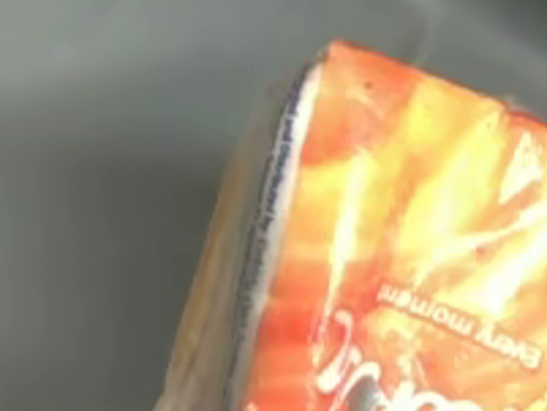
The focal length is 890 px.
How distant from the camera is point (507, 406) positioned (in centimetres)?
10.5

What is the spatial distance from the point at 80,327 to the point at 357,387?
0.124 metres

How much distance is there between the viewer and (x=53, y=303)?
210 millimetres

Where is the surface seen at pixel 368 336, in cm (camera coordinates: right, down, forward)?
(1.1, 1.5, 10.0)

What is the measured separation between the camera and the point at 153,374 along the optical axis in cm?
20.6

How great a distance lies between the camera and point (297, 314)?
3.71 inches

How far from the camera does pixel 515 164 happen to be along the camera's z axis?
0.344 feet

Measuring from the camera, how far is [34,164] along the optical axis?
0.215m

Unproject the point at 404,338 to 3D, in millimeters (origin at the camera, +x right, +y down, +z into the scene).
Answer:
(15, 15, 101)

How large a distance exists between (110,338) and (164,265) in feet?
0.070

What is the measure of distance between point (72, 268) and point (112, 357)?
24 mm

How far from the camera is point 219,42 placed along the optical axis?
0.719 ft

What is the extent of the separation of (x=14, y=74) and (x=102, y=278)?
2.18 inches

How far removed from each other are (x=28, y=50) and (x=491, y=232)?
0.149 meters

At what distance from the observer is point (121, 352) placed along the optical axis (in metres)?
0.208

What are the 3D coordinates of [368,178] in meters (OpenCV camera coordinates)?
(0.011, -0.003, 0.100)

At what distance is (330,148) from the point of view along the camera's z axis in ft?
0.323
